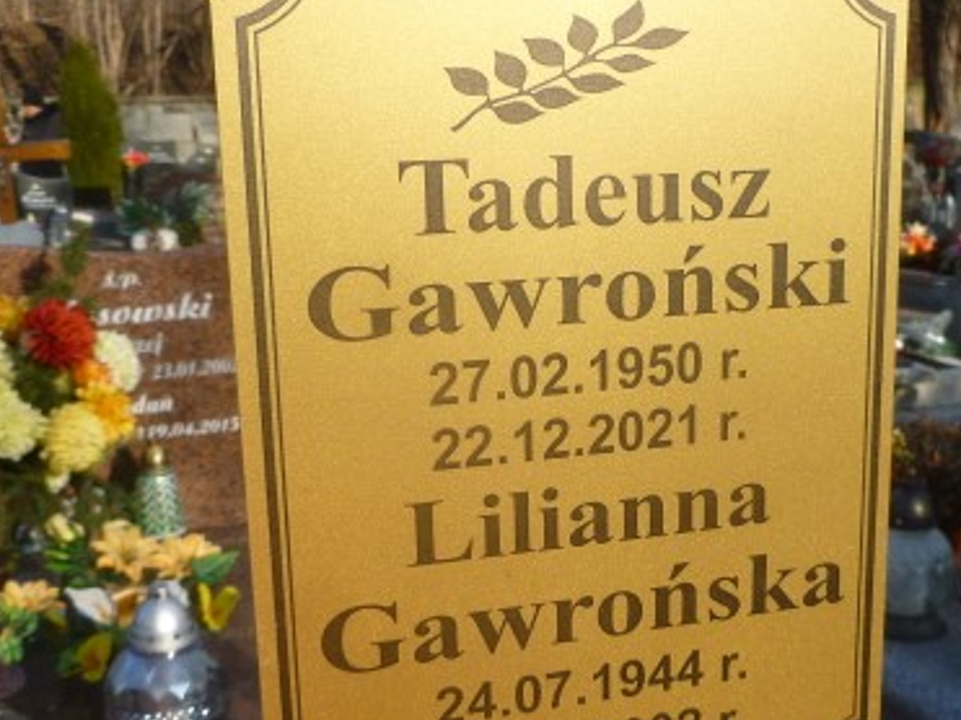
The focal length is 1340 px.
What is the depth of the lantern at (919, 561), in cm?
241.0
